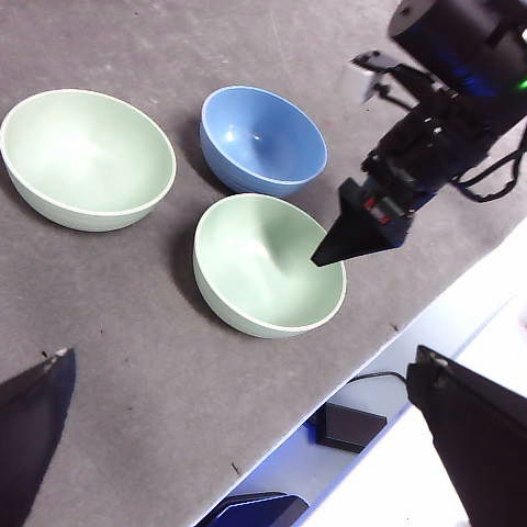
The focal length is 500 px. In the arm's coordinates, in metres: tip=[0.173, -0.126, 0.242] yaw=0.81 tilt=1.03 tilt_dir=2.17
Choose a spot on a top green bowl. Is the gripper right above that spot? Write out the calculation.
Top green bowl: at (91, 164)
Going straight down, the gripper lands at: (121, 524)
Offset right in the picture ≈ -0.070 m
Offset up in the picture ≈ 0.287 m
Picture right, in the arm's axes = (cos(yaw), sin(yaw)) = (cos(0.81), sin(0.81)) = (0.689, 0.724)
Picture up, in the arm's axes = (-sin(yaw), cos(yaw)) = (-0.724, 0.689)
Move = offset right × picture right + offset up × picture up = -0.070 × (0.689, 0.724) + 0.287 × (-0.724, 0.689) = (-0.256, 0.147) m
Target = tip + move = (0.173, -0.126) + (-0.256, 0.147) = (-0.083, 0.021) m
Distance to move = √((-0.256)² + 0.147²) = 0.295 m
Lined up (within 0.02 m)? 0.295 ≥ 0.02, so no
